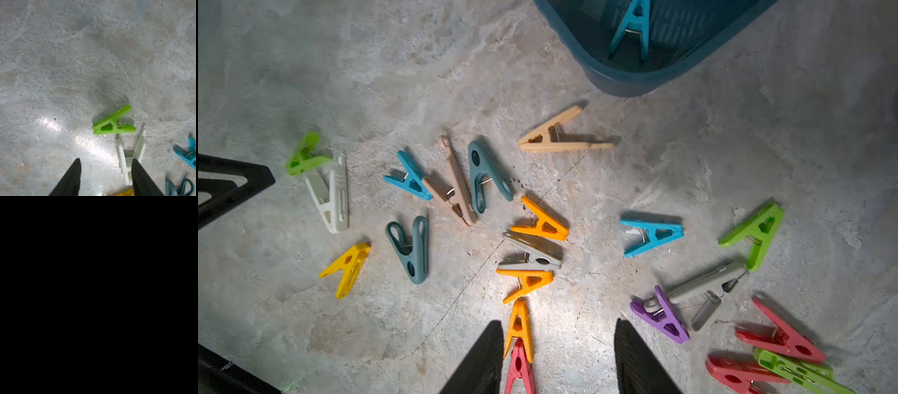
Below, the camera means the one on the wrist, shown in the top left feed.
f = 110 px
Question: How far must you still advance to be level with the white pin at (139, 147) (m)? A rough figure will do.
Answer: 0.03

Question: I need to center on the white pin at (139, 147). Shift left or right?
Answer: right

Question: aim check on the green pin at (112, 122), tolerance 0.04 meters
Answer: Yes

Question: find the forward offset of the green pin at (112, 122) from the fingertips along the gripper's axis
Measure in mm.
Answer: 34

